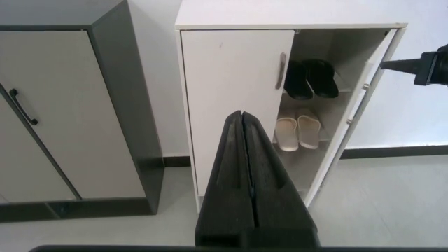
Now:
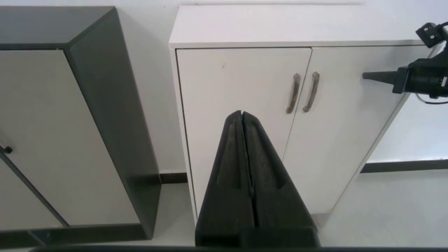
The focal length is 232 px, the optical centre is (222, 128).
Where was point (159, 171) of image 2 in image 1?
[163, 155]
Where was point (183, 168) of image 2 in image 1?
[186, 151]
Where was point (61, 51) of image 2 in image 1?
[85, 32]
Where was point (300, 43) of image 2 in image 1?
[284, 26]
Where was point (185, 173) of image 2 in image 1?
[188, 157]
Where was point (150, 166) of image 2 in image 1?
[154, 149]
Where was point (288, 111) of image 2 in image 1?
[276, 87]
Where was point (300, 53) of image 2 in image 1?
[285, 34]
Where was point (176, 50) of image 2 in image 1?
[181, 31]
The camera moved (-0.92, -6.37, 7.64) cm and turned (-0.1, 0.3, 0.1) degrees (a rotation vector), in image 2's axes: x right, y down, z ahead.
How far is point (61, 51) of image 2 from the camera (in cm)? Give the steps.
Match in image 1: (85, 32)
Lens distortion: small
Without the rotation = (85, 32) rotated by (0.1, -0.3, -0.1) degrees = (83, 31)
Parallax in x = 83 - 61 = 22 px
Pixels from centre = 83 - 222 = -139 px
Depth = (focal length * move right - pixels from centre * move ahead) / parallax = (232 * (-0.92) - (-139) * 7.64) / 22 = (-213.44 - (-1061.96)) / 22 = 848.52 / 22 = 38.6 cm
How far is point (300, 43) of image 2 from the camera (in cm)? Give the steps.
Match in image 1: (284, 26)
Lens distortion: small
Without the rotation = (284, 26) rotated by (0.1, -0.3, -0.1) degrees = (283, 26)
Parallax in x = 283 - 300 = -17 px
Pixels from centre = 283 - 222 = 61 px
Depth = (focal length * move right - pixels from centre * move ahead) / parallax = (232 * (-0.92) - 61 * 7.64) / (-17) = (-213.44 - 466.04) / (-17) = -679.48 / (-17) = 40.0 cm
